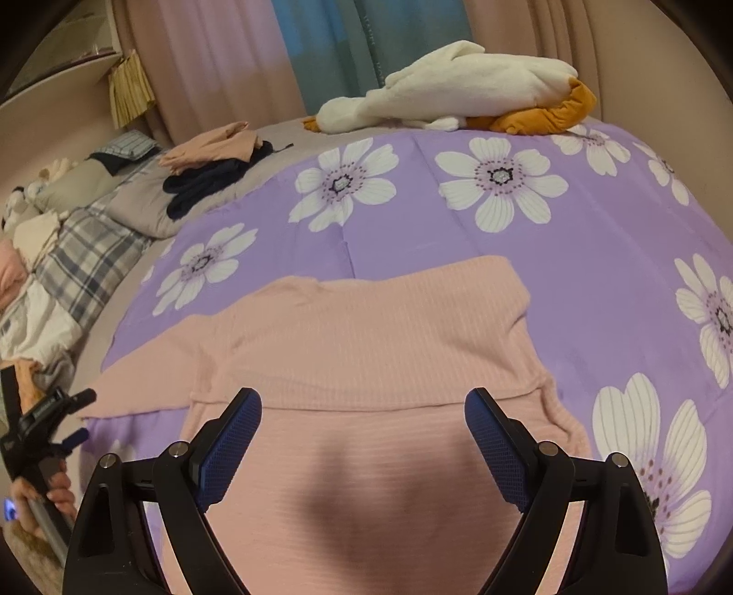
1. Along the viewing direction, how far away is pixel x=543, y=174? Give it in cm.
approx. 37.1 cm
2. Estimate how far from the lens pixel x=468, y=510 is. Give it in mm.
approx. 149 mm
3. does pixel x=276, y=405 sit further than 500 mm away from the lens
no
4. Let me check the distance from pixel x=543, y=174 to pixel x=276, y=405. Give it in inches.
approx. 20.4 in
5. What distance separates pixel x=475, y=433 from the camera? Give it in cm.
approx. 10.0 cm
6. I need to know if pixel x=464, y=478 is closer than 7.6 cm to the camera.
no
